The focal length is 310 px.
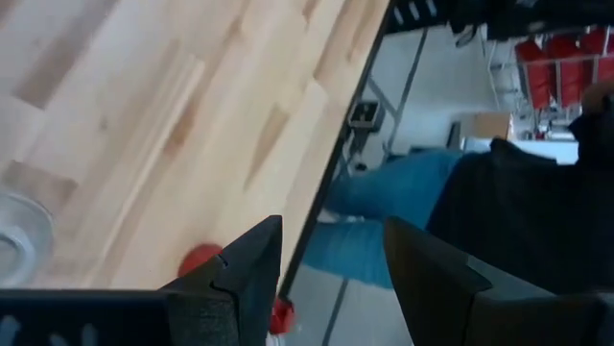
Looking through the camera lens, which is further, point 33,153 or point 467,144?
point 467,144

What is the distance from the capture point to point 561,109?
380.4cm

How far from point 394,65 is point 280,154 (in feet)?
7.524

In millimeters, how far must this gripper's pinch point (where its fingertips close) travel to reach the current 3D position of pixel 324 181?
369

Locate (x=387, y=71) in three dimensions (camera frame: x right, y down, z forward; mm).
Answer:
(590, -785, 2341)

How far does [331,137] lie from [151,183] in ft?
0.888

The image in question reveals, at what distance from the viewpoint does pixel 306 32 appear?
16.36 inches

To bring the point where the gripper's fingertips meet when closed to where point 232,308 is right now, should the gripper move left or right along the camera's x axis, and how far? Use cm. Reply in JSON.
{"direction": "left", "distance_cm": 2.4}

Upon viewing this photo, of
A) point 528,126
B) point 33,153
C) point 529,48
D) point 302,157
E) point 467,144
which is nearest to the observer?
point 33,153

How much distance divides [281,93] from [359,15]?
0.218 meters

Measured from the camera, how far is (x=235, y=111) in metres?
0.349

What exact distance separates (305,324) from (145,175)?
172.6 cm

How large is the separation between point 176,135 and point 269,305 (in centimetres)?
25.7

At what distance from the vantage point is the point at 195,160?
32.0 cm

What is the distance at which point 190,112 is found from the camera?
1.019 ft

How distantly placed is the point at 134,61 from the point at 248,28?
0.135 meters

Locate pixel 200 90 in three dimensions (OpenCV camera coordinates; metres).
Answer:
(-0.111, -0.086, 0.316)

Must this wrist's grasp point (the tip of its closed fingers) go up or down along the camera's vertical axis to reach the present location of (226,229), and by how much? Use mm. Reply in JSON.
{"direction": "down", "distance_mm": 42}

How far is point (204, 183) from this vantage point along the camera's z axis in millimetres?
330

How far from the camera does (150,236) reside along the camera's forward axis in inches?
11.59

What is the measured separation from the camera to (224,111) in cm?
33.8

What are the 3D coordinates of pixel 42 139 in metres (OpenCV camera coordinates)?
(-0.199, -0.027, 0.229)

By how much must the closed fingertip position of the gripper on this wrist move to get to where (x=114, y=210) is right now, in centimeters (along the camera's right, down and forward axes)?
(-18.0, 1.2, 16.1)

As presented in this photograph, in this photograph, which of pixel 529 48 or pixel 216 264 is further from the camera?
pixel 529 48

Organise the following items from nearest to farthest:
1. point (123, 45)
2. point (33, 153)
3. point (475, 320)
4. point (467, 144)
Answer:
point (475, 320) → point (33, 153) → point (123, 45) → point (467, 144)

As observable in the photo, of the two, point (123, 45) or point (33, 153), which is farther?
point (123, 45)

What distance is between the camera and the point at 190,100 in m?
0.309
